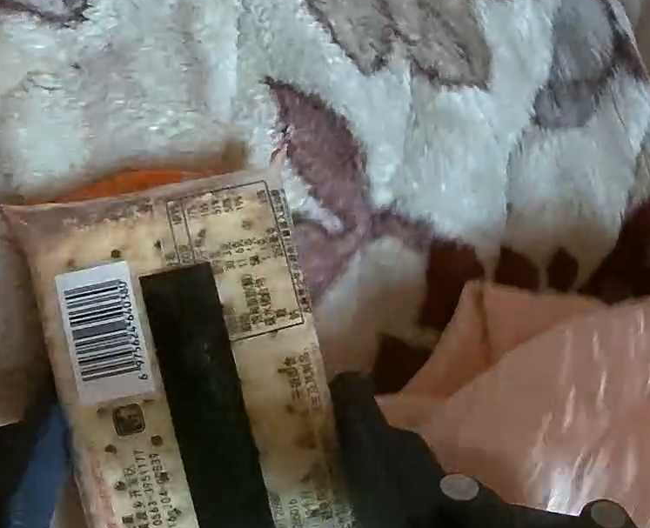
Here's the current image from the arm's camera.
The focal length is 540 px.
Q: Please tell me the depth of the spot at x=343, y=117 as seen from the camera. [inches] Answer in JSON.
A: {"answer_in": 6}
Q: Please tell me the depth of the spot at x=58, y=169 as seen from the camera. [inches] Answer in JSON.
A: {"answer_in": 5}
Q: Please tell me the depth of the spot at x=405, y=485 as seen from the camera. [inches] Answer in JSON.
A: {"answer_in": 3}
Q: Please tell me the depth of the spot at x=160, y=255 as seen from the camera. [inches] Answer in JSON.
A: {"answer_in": 4}
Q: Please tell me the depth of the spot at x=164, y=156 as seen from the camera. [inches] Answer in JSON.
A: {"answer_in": 5}
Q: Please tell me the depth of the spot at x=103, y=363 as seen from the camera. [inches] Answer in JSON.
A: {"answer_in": 4}
